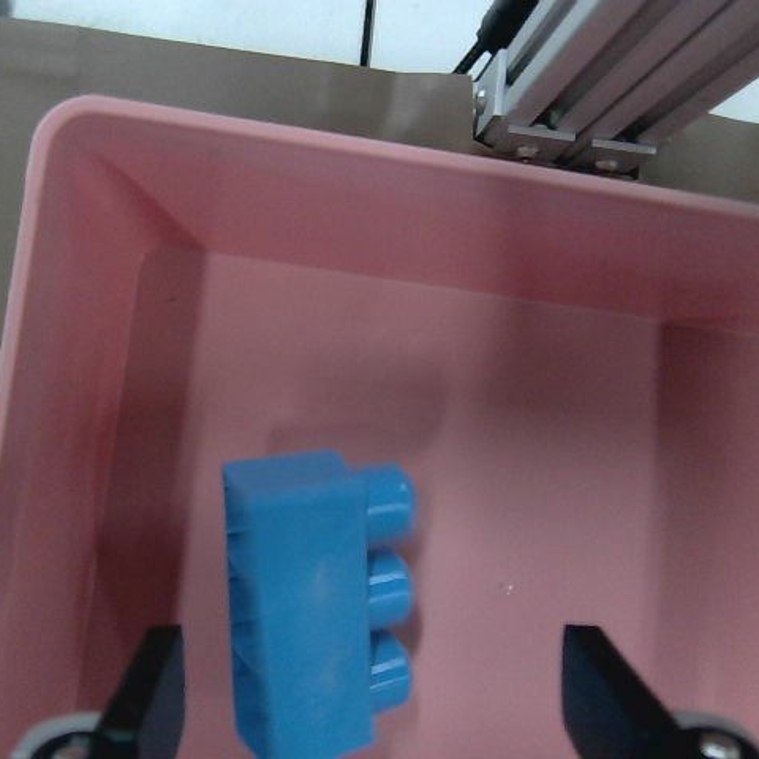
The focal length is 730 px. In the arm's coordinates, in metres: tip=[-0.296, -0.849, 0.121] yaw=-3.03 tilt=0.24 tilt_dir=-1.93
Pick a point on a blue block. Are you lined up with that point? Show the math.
Blue block: at (317, 584)
Where the gripper would land: (341, 587)
Error right in the picture ≈ -0.007 m
Error up in the picture ≈ 0.002 m
Picture right, in the arm's axes = (cos(yaw), sin(yaw)) = (cos(-3.03), sin(-3.03)) = (-0.994, -0.111)
Picture up, in the arm's axes = (-sin(yaw), cos(yaw)) = (0.111, -0.994)
Move = error right · picture right + error up · picture up = -0.007 · (-0.994, -0.111) + 0.002 · (0.111, -0.994) = (0.007, -0.001) m
Goal = tip + move = (-0.296, -0.849) + (0.007, -0.001) = (-0.289, -0.850) m
Distance to move = √(0.007² + (-0.001)²) = 0.007 m
Lined up (within 0.02 m)? 0.007 < 0.02, so yes
